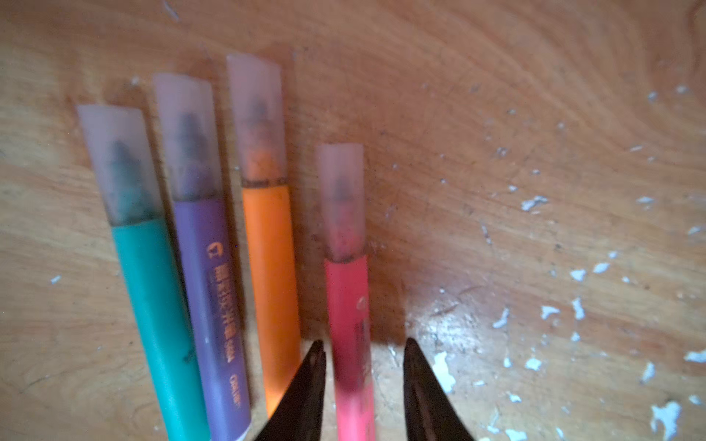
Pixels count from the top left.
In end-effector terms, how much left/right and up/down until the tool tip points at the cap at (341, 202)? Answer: 0.2 in to the left / 2.1 in up
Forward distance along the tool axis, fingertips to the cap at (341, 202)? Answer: 0.5 in
